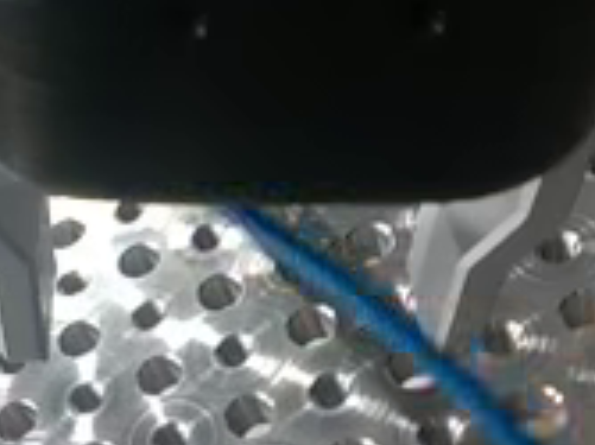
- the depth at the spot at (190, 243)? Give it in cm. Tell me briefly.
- Relative to the camera, the spot at (190, 243) sits at a depth of 20.8 centimeters.
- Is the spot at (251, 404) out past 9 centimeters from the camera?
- Yes
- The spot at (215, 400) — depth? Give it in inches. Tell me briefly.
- From the viewpoint of this photo, the spot at (215, 400) is 7.2 inches away.
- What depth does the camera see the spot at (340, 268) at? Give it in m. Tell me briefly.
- Seen from the camera, the spot at (340, 268) lies at a depth of 0.196 meters.
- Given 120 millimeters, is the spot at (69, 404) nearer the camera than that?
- No
